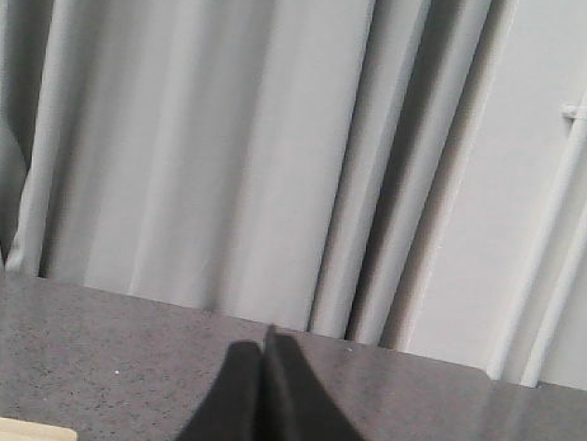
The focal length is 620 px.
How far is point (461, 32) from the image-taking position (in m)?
0.733

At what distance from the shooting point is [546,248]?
2.598 ft

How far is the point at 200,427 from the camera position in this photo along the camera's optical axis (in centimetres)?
8.3

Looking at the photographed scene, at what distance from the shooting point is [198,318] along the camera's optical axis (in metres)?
0.766

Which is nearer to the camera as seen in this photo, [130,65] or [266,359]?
[266,359]

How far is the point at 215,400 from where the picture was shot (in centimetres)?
9.0

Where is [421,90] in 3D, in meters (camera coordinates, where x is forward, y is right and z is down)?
(0.761, 0.154, -0.157)

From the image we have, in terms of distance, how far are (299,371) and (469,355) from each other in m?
0.790

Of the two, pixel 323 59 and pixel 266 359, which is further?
pixel 323 59

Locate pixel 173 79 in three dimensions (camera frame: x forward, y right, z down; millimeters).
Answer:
(715, -139, -163)

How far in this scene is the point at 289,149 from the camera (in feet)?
2.476

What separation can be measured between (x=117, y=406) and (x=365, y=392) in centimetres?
27.9

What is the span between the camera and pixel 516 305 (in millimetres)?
807

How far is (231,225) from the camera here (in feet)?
2.597

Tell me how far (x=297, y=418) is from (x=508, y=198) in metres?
0.748

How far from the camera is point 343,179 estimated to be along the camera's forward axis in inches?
30.37

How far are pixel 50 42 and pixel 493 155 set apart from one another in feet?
1.760

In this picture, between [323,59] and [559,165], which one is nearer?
[323,59]

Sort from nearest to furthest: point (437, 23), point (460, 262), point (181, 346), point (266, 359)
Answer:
point (266, 359) → point (181, 346) → point (437, 23) → point (460, 262)

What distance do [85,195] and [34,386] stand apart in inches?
11.86

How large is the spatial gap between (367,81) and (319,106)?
0.210 ft

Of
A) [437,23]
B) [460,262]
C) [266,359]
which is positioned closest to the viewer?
[266,359]

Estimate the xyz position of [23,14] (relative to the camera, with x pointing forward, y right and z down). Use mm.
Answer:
(689, -303, -231)
